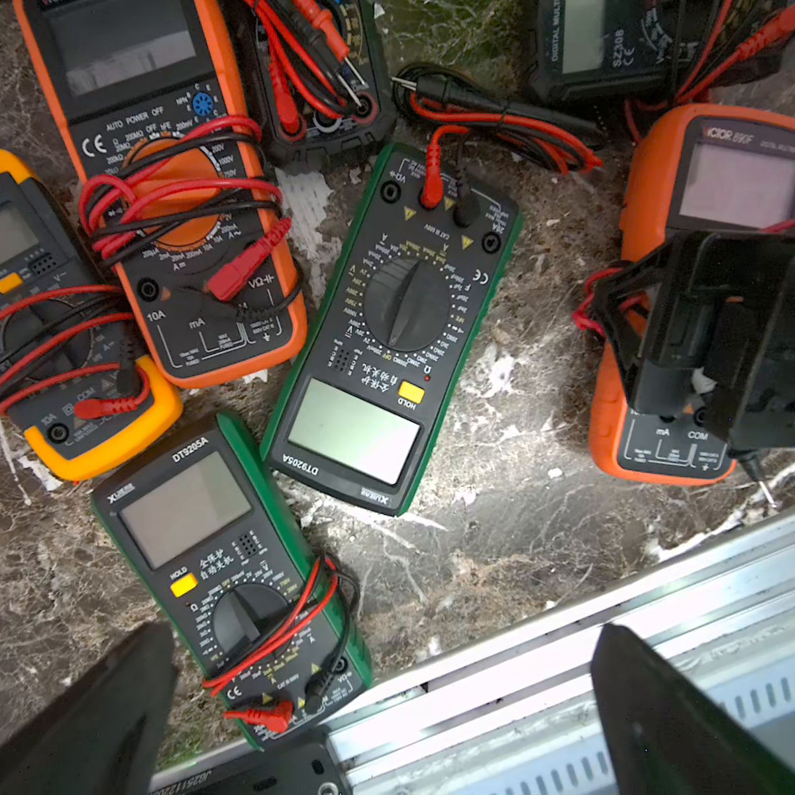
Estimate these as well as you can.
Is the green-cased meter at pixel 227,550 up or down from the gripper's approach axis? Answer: down
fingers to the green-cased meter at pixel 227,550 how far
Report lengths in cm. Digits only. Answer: 16.5
